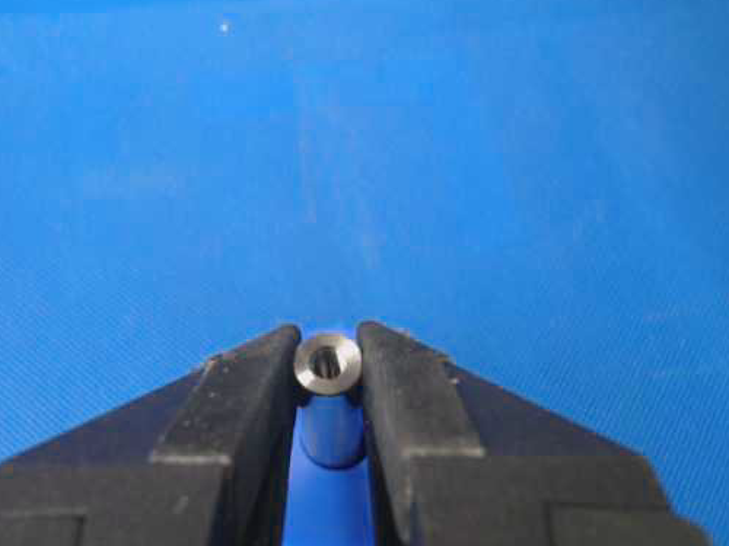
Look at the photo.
**Question:** How far off is point [529, 235] from whoever took this picture?
**Answer:** Approx. 0.260 meters.

**Question:** How far is it from point [634, 242] over to point [674, 310]?
**Answer:** Approx. 0.022 meters.

**Question:** Depth ordering question: point [82, 444] in front of point [636, 405] relative to the camera? Yes or no?
**Answer:** Yes.

**Question:** is the camera less than 0.4 meters away from point [634, 242]
Yes or no?
**Answer:** Yes.

**Question:** From where this photo was taken, how far away is point [236, 367]?
**Answer:** Approx. 0.128 meters.

**Question:** Looking at this photo, what's the depth of point [674, 310]?
**Answer:** Approx. 0.251 meters.

